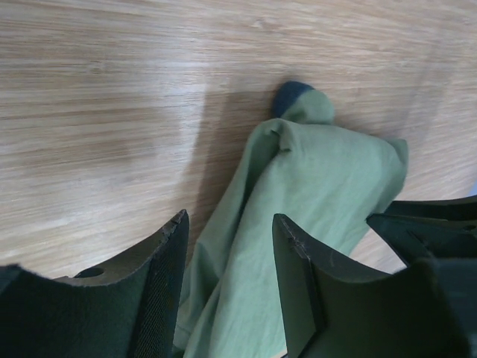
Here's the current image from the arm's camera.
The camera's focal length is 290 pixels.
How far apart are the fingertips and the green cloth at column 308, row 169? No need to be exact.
0.06 m.
